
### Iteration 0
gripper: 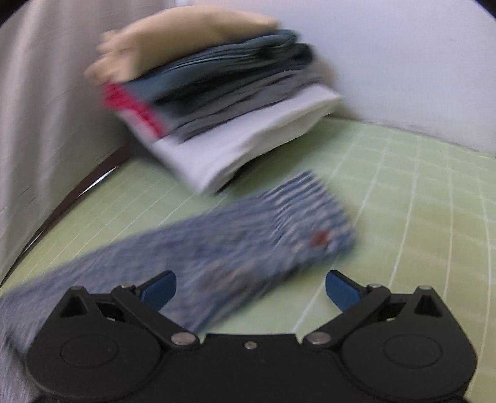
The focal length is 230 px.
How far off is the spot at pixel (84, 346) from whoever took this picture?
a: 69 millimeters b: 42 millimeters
b: 42 millimeters
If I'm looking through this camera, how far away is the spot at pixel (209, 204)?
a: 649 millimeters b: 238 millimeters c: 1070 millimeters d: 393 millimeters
b: 238 millimeters

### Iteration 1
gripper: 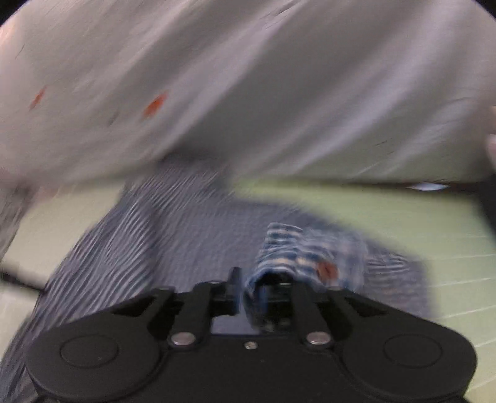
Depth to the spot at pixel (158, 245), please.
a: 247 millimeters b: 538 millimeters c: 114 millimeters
a: 247 millimeters
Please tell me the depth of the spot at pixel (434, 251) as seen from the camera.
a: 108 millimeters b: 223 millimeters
b: 223 millimeters
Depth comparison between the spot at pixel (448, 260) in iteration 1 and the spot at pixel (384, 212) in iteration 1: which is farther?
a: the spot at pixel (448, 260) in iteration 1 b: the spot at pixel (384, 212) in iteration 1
b: the spot at pixel (384, 212) in iteration 1
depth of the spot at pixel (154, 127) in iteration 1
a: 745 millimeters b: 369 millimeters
b: 369 millimeters
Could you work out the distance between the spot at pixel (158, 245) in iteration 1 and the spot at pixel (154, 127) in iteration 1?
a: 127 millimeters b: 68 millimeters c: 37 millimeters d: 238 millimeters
d: 238 millimeters
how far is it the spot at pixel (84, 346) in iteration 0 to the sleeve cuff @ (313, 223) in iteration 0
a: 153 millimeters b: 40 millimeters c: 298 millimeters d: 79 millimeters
a: 153 millimeters
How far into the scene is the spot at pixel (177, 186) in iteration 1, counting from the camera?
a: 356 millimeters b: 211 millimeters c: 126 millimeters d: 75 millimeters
a: 356 millimeters
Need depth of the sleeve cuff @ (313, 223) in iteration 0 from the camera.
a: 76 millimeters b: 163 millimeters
b: 163 millimeters
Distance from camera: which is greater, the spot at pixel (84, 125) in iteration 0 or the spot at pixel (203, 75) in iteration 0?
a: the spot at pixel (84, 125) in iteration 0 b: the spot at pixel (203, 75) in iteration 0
a: the spot at pixel (84, 125) in iteration 0
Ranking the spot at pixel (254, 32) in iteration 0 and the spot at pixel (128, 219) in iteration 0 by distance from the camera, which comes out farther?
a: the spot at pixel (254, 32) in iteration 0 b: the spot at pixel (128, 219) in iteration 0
b: the spot at pixel (128, 219) in iteration 0
